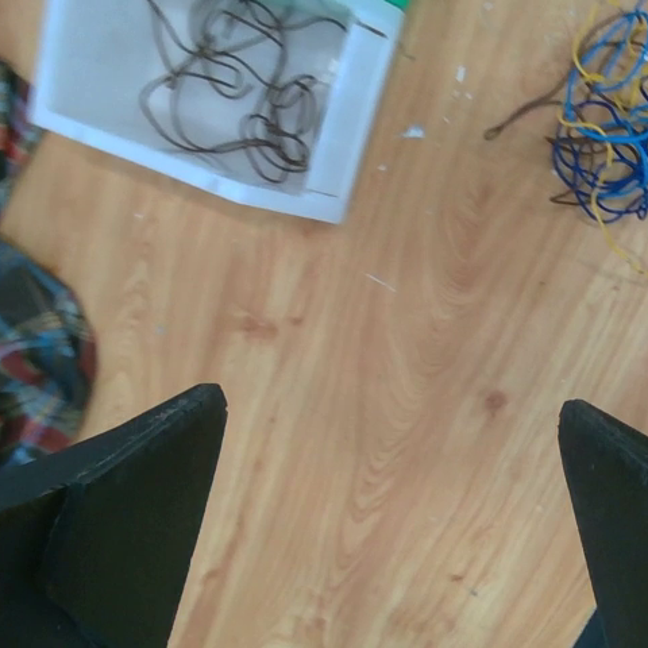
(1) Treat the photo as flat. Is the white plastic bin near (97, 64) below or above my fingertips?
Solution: Above.
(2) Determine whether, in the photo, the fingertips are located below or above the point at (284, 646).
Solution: Above.
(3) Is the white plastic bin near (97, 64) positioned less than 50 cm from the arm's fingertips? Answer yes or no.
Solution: Yes.
